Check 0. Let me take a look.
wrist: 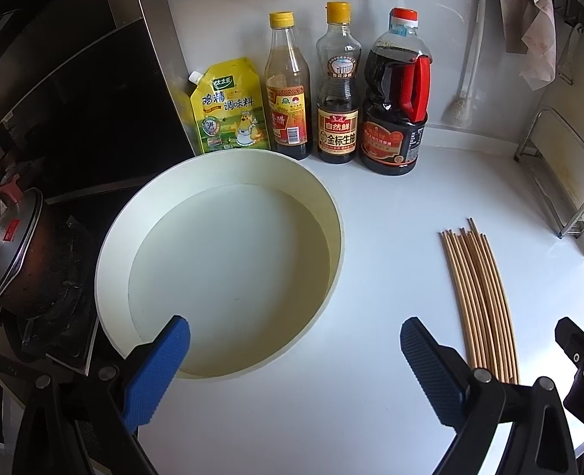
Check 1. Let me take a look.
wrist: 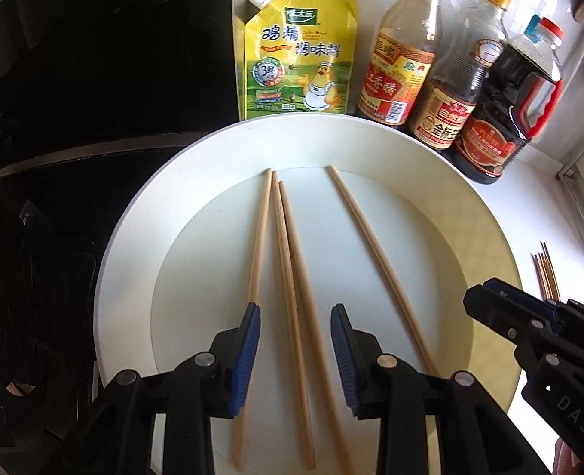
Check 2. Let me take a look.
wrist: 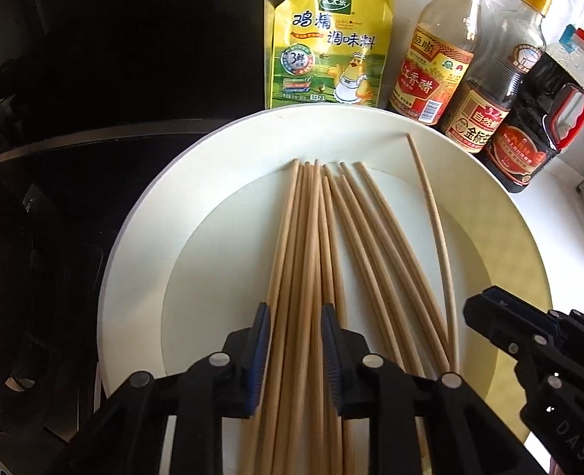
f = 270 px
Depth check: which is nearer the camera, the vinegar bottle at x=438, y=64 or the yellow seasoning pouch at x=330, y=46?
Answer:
the vinegar bottle
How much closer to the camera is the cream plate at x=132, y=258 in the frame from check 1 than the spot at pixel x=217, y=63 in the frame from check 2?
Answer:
4.9 centimetres
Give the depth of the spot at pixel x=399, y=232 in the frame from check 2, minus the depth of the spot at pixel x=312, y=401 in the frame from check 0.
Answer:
-3.8 centimetres
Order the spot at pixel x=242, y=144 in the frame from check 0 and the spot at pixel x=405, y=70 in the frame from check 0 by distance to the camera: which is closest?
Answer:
the spot at pixel x=405, y=70 in the frame from check 0
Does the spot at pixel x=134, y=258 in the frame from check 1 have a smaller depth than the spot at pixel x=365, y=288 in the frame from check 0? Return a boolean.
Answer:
true
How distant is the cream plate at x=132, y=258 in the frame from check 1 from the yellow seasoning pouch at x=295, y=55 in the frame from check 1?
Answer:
roughly 26.3 centimetres
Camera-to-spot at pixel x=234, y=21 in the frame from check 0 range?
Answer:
roughly 29.5 centimetres
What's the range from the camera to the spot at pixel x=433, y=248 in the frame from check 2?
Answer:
roughly 19.1 centimetres
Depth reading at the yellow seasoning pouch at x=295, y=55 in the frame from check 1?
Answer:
roughly 24.7 centimetres
